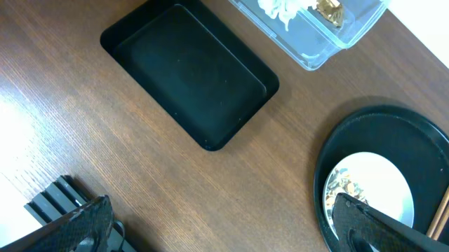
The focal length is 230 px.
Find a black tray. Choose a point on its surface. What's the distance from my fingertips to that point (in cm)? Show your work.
Where the fingertips would meet: at (222, 206), depth ≈ 9.5 cm
Black tray: at (208, 80), depth ≈ 42.7 cm
Forward = object depth - fingertip depth = 42.7 - 9.5 = 33.2 cm
Right of the fingertips ≈ -3.1 cm
Down from the fingertips ≈ -12.0 cm
Distance = sqrt(forward^2 + right^2 + down^2) = sqrt(33.2^2 + (-3.1)^2 + (-12.0)^2) = 35.4 cm
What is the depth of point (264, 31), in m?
0.471
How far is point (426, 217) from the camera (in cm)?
46.0
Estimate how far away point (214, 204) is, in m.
0.387
